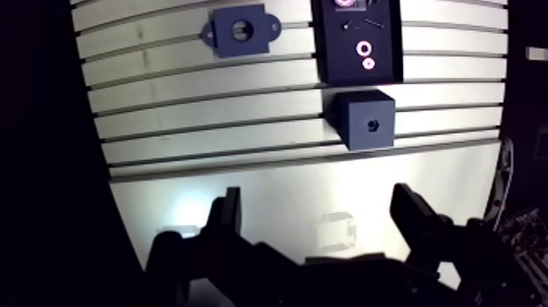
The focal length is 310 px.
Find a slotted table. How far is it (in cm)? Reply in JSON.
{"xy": [205, 98], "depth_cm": 49.9}
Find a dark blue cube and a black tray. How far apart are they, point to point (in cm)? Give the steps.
Dark blue cube: pixel (364, 119), depth ≈ 43.9 cm
Black tray: pixel (388, 50), depth ≈ 45.6 cm
Gap in the image plane ≈ 13.0 cm
Depth gap = 45.6 - 43.9 = 1.7 cm
Distance = √(gap in the image plane² + depth gap²) = √(13.0² + 1.7²) = 13.1 cm
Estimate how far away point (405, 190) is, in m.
0.151
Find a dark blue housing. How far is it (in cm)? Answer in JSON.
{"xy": [239, 30], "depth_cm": 45.1}
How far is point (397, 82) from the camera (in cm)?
45.7
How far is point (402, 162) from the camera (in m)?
0.535
